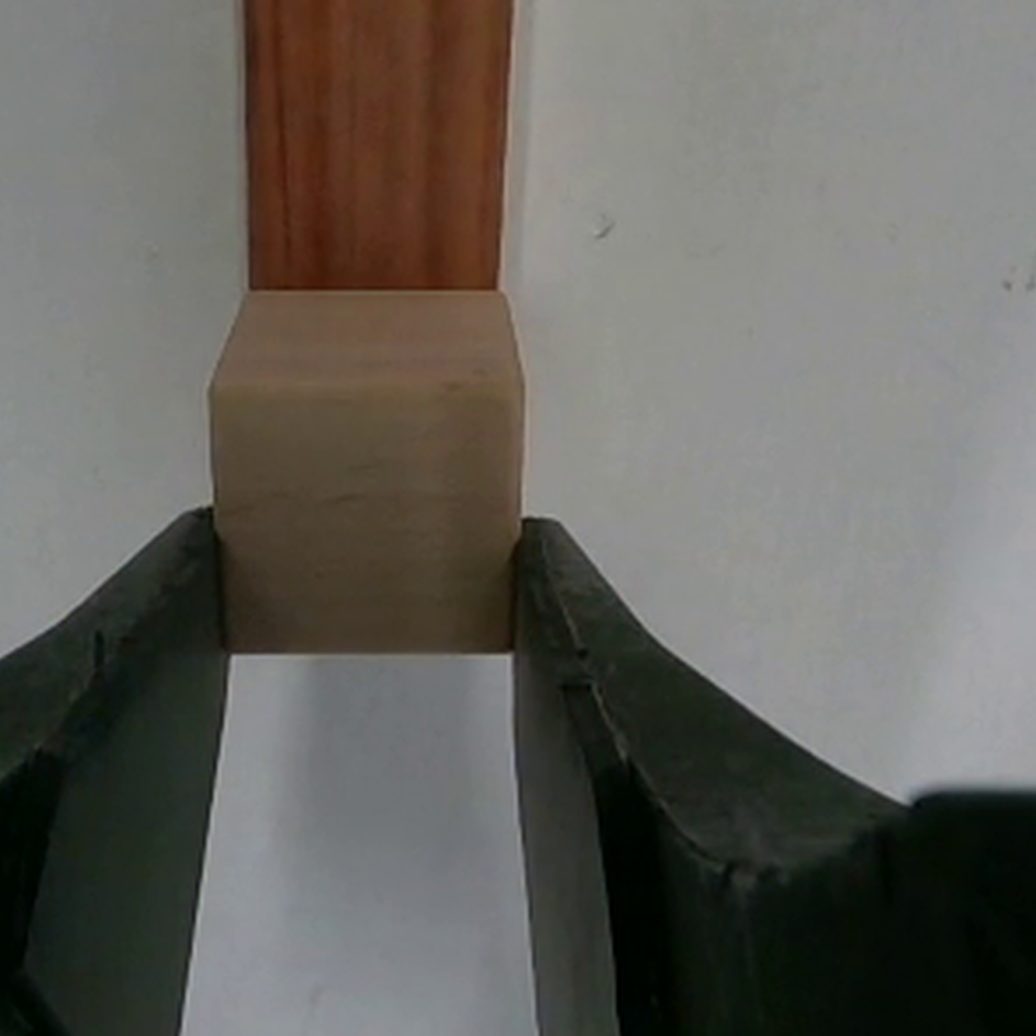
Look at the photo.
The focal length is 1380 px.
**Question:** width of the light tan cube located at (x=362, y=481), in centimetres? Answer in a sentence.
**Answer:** For the light tan cube located at (x=362, y=481), the width is 3.0 centimetres.

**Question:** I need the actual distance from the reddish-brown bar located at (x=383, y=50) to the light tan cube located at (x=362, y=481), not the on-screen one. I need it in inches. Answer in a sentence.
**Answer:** The distance from the reddish-brown bar located at (x=383, y=50) to the light tan cube located at (x=362, y=481) is 2.0 inches.

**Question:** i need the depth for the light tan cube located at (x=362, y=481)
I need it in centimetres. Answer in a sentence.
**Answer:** Looking through the camera, the light tan cube located at (x=362, y=481) is about 13.2 centimetres away.

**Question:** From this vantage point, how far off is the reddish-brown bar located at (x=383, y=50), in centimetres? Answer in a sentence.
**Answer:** The camera sees the reddish-brown bar located at (x=383, y=50) at a depth of 15.2 centimetres.

